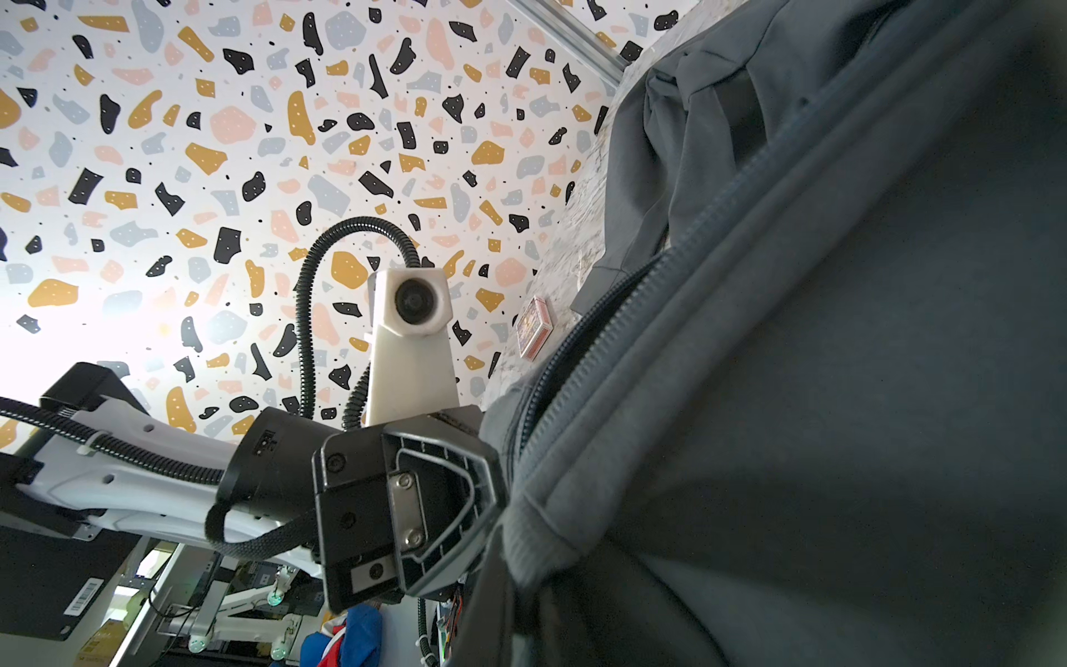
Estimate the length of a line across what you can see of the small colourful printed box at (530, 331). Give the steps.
Actual size ≈ 7.1 cm
Opposite edges: (519, 350), (546, 305)
Apparent size = √((546 − 519)² + (350 − 305)²) = 52 px
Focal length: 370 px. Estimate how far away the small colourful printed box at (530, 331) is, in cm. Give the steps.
Distance from the camera = focal length × actual size / apparent size = 370 × 7.1 / 52 = 50.5 cm
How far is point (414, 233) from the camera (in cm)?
68.4
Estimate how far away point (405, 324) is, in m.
0.186
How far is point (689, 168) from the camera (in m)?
0.281
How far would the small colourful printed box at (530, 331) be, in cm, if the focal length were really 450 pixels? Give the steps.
Distance from the camera = focal length × actual size / apparent size = 450 × 7.1 / 52 = 61.4 cm
